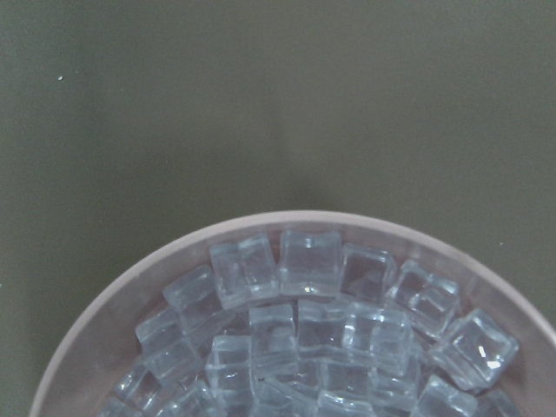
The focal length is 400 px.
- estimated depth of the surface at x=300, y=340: 0.17 m.
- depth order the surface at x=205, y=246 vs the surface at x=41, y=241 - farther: The surface at x=41, y=241.
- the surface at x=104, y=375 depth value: 0.18 m.
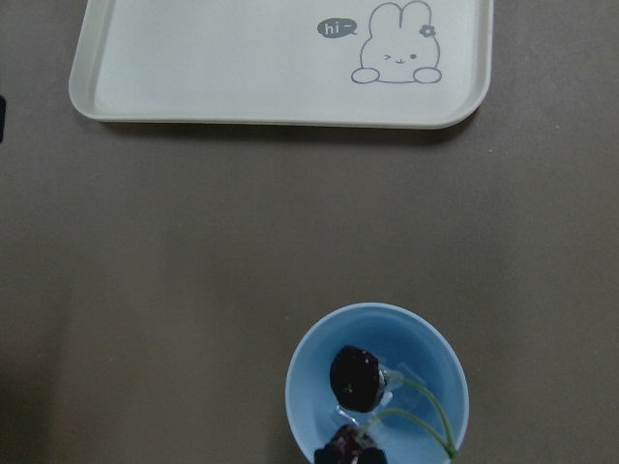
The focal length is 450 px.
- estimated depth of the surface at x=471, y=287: 0.27 m.
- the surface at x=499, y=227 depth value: 0.27 m.
